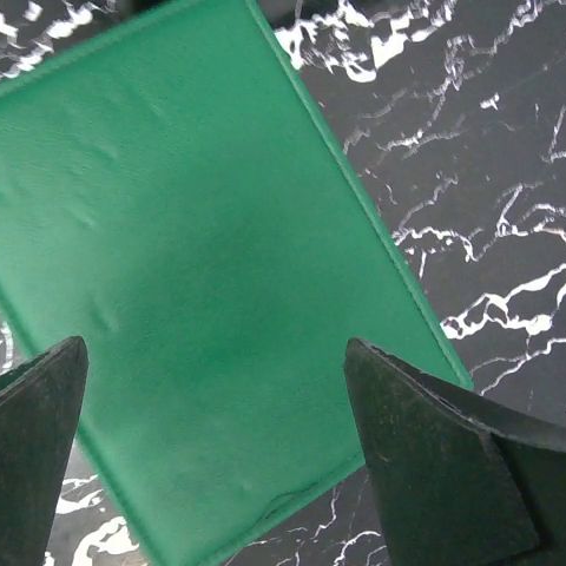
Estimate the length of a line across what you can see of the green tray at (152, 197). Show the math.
Physical span ≈ 22.8 cm
Opposite edges: (65, 53), (323, 490)
Span in pixels = √((323 - 65)² + (490 - 53)²) = 507 px
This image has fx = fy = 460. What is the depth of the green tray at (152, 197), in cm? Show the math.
Distance = focal length × physical span / span in pixels = 460 × 22.8 / 507 = 20.7 cm
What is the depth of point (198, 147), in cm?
20.7
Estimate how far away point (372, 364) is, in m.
0.124
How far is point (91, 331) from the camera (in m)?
0.198
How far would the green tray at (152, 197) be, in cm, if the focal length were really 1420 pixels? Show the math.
Distance = focal length × physical span / span in pixels = 1420 × 22.8 / 507 = 63.9 cm
